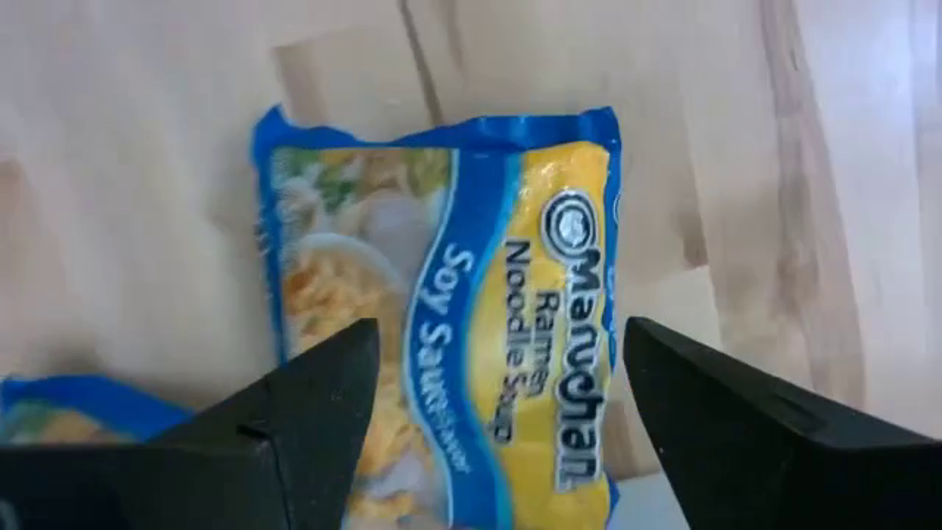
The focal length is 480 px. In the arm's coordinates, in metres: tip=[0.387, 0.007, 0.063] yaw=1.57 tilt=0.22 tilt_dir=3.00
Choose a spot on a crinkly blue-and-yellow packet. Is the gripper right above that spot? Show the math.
Crinkly blue-and-yellow packet: at (439, 233)
Spot straight below the gripper: (499, 307)
Offset right in the picture ≈ -0.018 m
Offset up in the picture ≈ 0.022 m
Picture right, in the arm's axes = (cos(yaw), sin(yaw)) = (cos(1.57), sin(1.57)) = (0.001, 1.000)
Picture up, in the arm's axes = (-sin(yaw), cos(yaw)) = (-1.000, 0.001)
Move = offset right · picture right + offset up · picture up = -0.018 · (0.001, 1.000) + 0.022 · (-1.000, 0.001) = (-0.022, -0.018) m
New position = tip + move = (0.387, 0.007) + (-0.022, -0.018) = (0.365, -0.011) m
Distance to move = √((-0.022)² + (-0.018)²) = 0.028 m
Lined up (within 0.02 m)? 0.028 ≥ 0.02, so no
